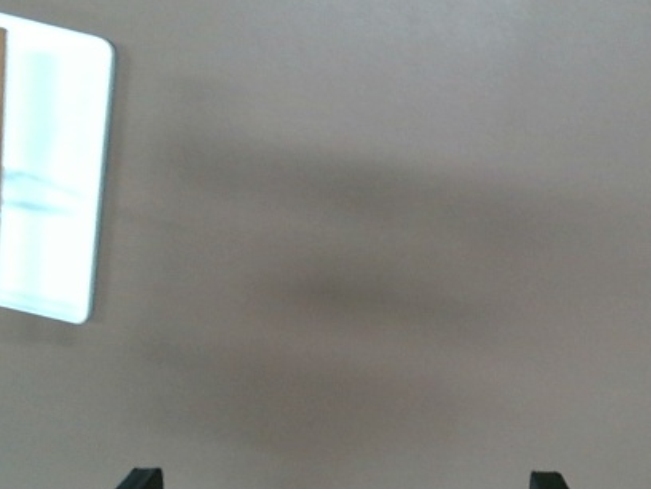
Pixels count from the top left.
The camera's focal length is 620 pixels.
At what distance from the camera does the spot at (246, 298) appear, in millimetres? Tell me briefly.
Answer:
The spot at (246, 298) sits 532 mm from the camera.
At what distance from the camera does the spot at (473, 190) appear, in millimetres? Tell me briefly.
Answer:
The spot at (473, 190) sits 483 mm from the camera.
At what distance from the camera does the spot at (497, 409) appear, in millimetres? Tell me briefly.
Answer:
The spot at (497, 409) sits 537 mm from the camera.
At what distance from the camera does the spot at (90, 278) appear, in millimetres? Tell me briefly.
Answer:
The spot at (90, 278) sits 538 mm from the camera.
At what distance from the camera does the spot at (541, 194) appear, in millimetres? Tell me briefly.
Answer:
The spot at (541, 194) sits 477 mm from the camera.
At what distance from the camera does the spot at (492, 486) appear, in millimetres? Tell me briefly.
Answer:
The spot at (492, 486) sits 562 mm from the camera.
